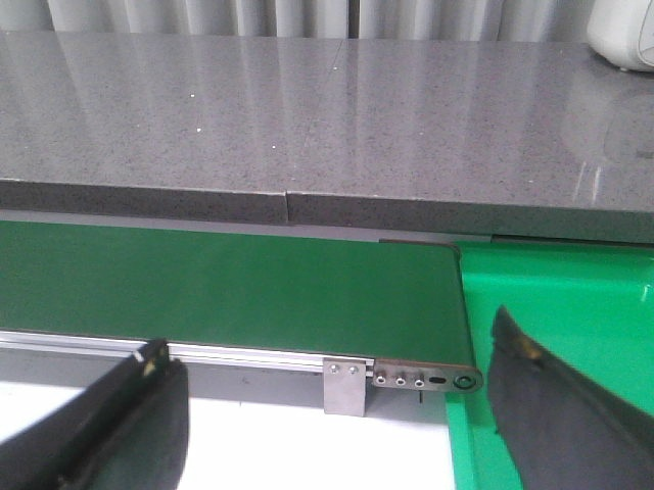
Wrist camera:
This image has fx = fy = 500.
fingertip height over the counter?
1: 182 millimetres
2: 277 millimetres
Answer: 1
